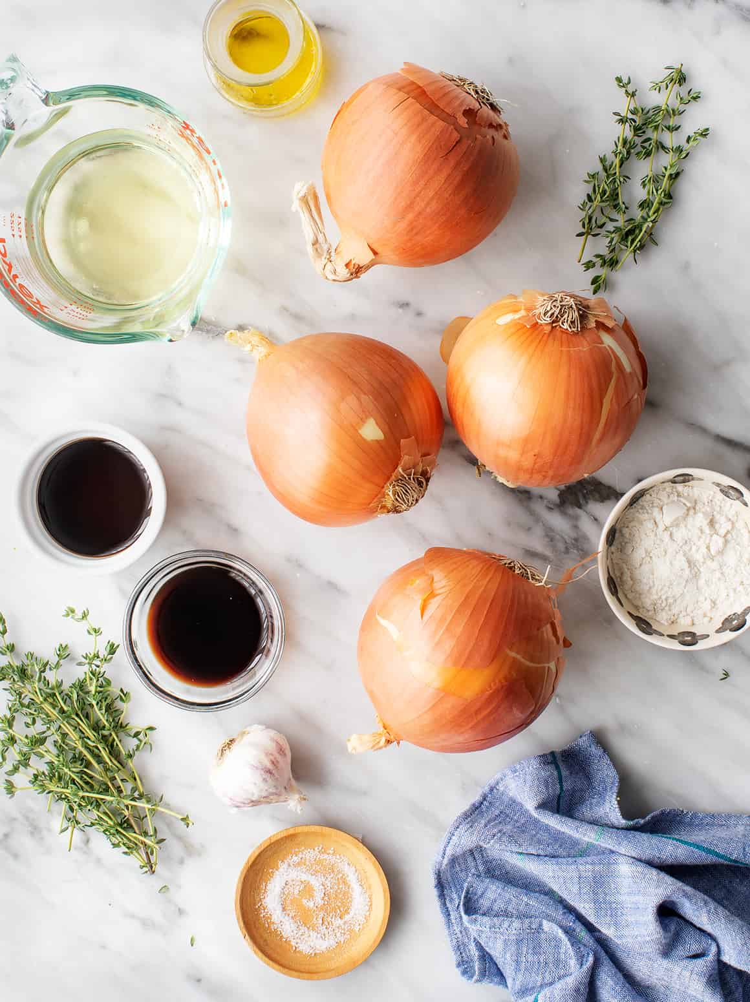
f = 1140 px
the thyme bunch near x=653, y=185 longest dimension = 0.114m
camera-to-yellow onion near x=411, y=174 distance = 0.483m
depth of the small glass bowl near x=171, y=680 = 0.557m
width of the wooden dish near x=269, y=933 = 0.076m
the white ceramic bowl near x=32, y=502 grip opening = 0.070m
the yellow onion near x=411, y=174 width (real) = 0.083m
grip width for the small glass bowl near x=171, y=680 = 0.078m
